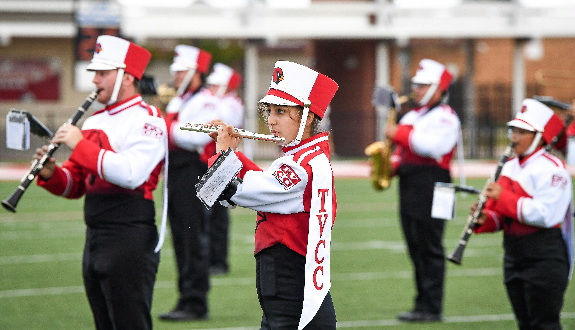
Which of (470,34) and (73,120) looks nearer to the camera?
(73,120)

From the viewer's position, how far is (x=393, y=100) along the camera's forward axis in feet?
46.5

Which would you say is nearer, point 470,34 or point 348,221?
point 348,221

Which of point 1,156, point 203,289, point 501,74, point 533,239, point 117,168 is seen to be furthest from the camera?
point 501,74

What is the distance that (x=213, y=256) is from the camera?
53.5 ft

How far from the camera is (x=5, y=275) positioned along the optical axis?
15617 millimetres

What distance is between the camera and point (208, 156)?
13609mm

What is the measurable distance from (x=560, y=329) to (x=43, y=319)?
16.7 ft

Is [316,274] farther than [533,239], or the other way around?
[533,239]

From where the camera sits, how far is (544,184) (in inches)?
349

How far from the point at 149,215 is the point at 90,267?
0.55 meters

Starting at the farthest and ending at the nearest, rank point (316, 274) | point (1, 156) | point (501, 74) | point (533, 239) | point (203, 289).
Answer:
point (501, 74)
point (1, 156)
point (203, 289)
point (533, 239)
point (316, 274)

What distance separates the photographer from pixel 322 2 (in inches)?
1953

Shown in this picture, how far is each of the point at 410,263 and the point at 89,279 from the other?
972 centimetres

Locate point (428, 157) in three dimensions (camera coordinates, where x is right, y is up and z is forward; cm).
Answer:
(129, 7, 1245)

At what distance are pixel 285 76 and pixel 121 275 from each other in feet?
6.22

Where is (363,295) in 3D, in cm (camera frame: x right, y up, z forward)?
(79, -135, 1405)

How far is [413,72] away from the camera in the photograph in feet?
217

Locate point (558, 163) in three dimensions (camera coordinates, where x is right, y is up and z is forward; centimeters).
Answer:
(183, 1, 914)

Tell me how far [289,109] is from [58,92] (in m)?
44.6

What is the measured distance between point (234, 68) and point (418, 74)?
61.8m

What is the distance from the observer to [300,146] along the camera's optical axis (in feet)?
21.9

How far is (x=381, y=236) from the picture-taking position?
21.0m
